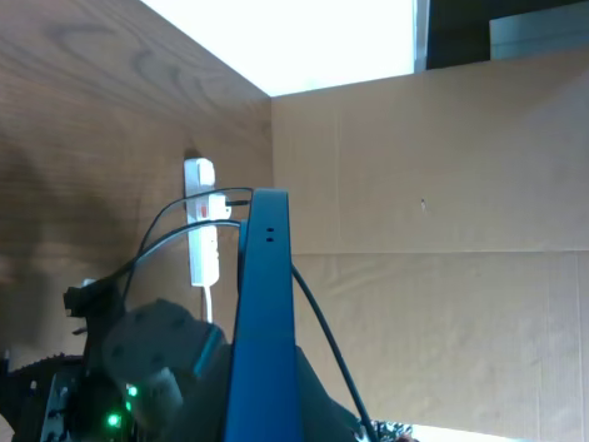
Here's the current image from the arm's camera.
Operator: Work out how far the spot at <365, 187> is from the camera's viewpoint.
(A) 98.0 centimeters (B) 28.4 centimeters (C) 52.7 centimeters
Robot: A
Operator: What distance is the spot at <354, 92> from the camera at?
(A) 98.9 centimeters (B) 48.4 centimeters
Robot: A
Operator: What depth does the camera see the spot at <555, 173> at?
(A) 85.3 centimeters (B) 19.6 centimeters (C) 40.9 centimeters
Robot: A
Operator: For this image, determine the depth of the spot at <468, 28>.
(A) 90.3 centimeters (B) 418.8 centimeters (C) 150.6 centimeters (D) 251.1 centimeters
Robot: A
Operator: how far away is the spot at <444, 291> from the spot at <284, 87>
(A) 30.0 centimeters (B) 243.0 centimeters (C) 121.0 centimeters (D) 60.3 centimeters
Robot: D
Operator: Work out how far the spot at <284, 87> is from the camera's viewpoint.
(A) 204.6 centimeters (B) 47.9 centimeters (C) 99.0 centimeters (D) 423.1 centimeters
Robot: C
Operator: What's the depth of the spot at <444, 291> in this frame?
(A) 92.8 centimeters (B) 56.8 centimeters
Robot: A
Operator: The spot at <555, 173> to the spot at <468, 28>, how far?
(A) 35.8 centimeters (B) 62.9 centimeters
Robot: A
